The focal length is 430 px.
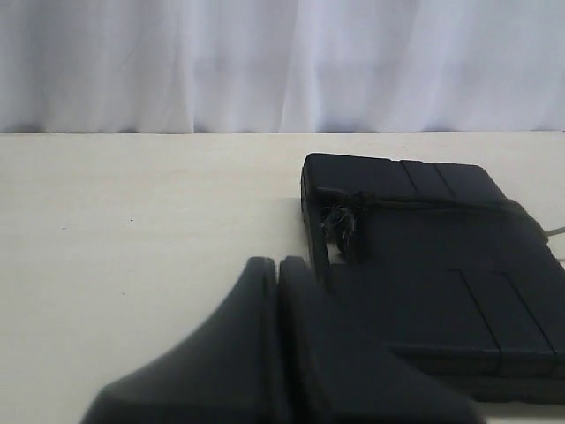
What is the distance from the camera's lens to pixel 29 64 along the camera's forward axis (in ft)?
1.87

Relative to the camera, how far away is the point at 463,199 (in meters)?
0.45

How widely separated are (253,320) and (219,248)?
36.4 cm

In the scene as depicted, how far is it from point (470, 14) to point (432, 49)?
72mm

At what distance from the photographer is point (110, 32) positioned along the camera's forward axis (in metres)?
0.57

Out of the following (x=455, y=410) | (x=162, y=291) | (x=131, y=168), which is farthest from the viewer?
(x=131, y=168)

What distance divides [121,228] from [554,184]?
0.60 metres

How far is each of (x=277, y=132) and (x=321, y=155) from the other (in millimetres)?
217

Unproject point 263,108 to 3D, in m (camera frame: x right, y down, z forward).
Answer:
(-0.027, -0.131, 0.678)

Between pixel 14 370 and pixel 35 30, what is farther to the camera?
pixel 35 30

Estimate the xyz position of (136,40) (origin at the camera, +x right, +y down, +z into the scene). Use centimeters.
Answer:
(-19.1, -20.1, 57.8)

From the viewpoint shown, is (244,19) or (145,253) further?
(244,19)

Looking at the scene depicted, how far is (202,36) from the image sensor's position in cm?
59.9

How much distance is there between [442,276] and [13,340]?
33.1 cm

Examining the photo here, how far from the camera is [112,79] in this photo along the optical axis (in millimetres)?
602

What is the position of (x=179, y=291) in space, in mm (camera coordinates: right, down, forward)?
(-89, 88, 384)

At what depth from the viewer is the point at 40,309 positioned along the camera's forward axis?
35.4 centimetres

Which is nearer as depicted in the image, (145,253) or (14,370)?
(14,370)

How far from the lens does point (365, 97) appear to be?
28.17 inches

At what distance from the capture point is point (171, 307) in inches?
14.45

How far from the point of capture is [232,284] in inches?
15.61

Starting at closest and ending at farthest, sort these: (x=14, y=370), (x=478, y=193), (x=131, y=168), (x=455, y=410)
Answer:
(x=455, y=410) < (x=14, y=370) < (x=478, y=193) < (x=131, y=168)

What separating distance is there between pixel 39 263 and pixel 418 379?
0.41 metres
